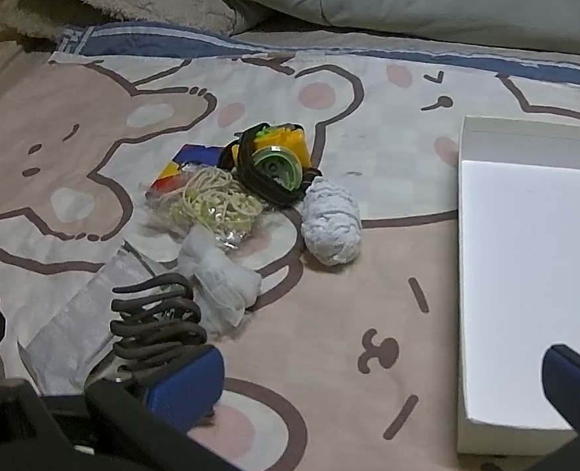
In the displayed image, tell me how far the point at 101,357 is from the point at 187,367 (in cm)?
25.4

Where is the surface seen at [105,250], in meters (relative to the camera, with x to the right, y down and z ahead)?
(-0.172, 0.014, 0.435)

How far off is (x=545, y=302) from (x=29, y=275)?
0.449 metres

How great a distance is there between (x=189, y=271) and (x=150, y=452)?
30.5 cm

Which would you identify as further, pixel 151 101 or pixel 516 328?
pixel 151 101

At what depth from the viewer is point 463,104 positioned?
0.521 m

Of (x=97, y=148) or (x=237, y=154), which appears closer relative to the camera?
(x=237, y=154)

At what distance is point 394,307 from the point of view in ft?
1.167

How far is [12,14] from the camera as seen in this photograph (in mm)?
772

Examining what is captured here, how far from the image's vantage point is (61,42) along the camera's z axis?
74.8cm

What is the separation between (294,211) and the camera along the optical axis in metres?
0.451

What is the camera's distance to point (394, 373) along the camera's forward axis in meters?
0.317

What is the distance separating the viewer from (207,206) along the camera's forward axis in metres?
0.423

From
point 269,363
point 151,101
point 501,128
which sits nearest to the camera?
point 269,363

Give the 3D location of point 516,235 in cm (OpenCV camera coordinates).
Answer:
(19.0, 0.0, 38.7)

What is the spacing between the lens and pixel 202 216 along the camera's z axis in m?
0.416

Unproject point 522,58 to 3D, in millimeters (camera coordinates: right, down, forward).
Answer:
(322, -256, 616)

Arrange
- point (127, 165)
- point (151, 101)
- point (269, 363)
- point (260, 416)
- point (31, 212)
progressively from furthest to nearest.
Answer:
point (151, 101) > point (127, 165) > point (31, 212) > point (269, 363) > point (260, 416)

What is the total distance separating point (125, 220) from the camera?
46.5 centimetres

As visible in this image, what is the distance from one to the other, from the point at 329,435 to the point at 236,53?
0.572 metres

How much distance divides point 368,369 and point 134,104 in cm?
47.2

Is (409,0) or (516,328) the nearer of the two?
(516,328)

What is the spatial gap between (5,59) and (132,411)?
938 mm
